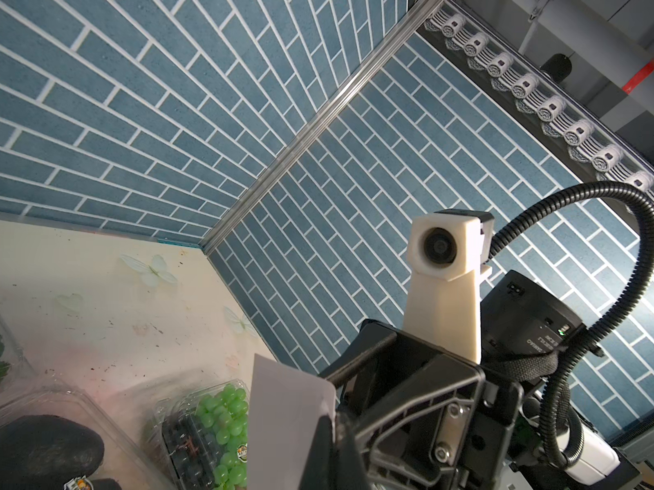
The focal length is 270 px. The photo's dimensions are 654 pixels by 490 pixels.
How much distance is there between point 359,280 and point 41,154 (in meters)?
0.62

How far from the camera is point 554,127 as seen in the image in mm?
607

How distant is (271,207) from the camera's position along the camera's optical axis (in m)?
0.79

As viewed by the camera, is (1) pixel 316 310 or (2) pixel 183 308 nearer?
(2) pixel 183 308

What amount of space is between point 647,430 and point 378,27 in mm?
985

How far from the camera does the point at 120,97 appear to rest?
0.44m

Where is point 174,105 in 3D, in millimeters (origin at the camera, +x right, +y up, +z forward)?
(-265, 224, 497)

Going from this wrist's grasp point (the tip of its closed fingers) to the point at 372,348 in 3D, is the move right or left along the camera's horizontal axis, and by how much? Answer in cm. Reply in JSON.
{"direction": "right", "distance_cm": 2.2}

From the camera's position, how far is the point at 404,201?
68.8 centimetres

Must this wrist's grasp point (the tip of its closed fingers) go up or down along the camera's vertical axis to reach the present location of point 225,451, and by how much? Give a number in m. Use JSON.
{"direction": "down", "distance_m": 0.198}

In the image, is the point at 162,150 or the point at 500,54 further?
the point at 500,54

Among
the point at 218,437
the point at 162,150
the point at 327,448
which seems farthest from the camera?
the point at 162,150

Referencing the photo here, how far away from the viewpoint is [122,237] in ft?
1.97

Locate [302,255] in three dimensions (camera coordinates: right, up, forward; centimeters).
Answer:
(-6.9, -3.0, 75.9)

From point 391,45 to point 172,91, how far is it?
1.735 feet

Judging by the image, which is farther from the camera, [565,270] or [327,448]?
[565,270]

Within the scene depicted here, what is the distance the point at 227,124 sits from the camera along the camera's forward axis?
0.59 metres

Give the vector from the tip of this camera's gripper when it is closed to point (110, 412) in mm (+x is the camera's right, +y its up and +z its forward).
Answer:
(-281, -146, 256)

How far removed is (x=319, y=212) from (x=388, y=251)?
0.21 meters

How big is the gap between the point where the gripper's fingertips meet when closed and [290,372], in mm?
21

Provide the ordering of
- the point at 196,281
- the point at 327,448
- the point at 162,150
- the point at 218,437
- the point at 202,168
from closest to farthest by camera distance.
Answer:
the point at 327,448
the point at 218,437
the point at 162,150
the point at 202,168
the point at 196,281

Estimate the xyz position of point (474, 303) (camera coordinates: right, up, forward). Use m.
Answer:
(0.079, -0.030, 0.143)

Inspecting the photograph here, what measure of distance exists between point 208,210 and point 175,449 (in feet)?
1.82

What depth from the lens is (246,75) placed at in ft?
1.78

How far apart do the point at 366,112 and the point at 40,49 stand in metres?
0.59

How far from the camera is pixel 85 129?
17.22 inches

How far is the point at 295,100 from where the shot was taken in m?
0.67
